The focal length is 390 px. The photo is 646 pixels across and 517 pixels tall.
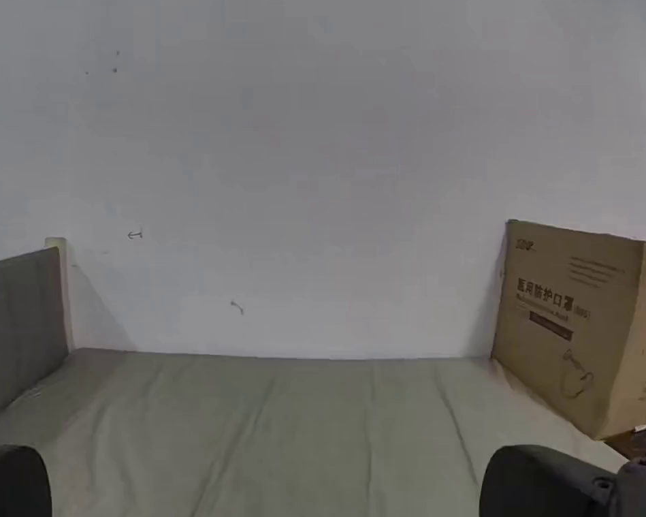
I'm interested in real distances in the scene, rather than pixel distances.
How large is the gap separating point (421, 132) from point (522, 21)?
2.156 ft

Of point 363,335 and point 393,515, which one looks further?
point 363,335

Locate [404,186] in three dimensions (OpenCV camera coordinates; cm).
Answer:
(26.1, -22.9, 121.4)

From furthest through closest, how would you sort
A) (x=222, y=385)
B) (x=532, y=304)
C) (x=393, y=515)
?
(x=532, y=304) → (x=222, y=385) → (x=393, y=515)

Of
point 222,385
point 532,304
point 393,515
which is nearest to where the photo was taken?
point 393,515

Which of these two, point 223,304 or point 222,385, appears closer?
point 222,385

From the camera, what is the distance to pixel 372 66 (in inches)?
44.85

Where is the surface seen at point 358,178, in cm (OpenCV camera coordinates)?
(11.3, -24.7, 118.9)

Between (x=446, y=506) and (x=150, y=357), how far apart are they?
0.951m

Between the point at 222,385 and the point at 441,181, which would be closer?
the point at 222,385

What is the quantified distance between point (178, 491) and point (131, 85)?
1.125 m

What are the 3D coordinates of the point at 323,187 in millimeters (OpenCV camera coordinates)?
(2, -217, 1178)

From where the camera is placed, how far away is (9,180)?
39.43 inches

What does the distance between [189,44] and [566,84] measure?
1370 mm

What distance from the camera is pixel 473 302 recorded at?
4.297 ft

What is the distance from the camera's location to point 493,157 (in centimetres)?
124.2

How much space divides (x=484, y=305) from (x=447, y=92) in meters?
0.739

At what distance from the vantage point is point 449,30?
3.775 feet

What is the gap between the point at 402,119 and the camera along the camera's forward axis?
1180mm

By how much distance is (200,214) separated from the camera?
44.58 inches

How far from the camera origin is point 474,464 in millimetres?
695

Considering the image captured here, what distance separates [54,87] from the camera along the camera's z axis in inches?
38.79

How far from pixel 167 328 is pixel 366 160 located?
83.2 cm
